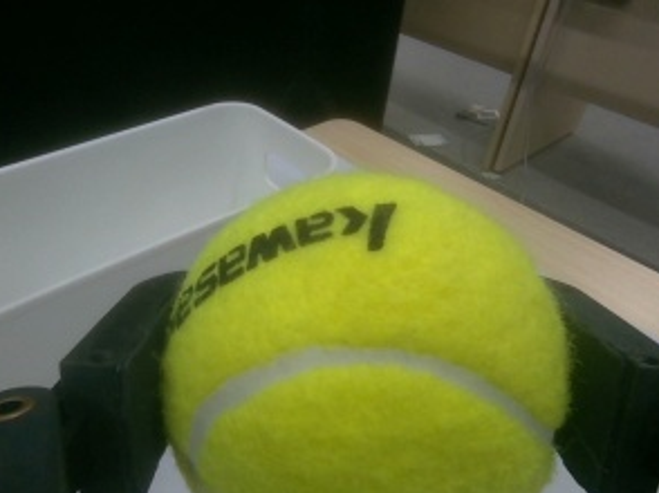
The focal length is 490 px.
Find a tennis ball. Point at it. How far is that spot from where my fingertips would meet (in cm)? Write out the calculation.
Where the fingertips would meet: pixel (344, 296), depth ≈ 11.2 cm
Tennis ball: pixel (364, 366), depth ≈ 5.7 cm
Ahead = object depth − fingertip depth = 5.7 − 11.2 = -5.5 cm
Right of the fingertips ≈ -0.2 cm
Down from the fingertips ≈ 0.5 cm
Straight-line distance = √(ahead² + right² + down²) = √((-5.5)² + (-0.2)² + 0.5²) = 5.5 cm
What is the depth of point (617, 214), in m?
1.545
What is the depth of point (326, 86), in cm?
142.9
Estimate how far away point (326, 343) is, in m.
0.058
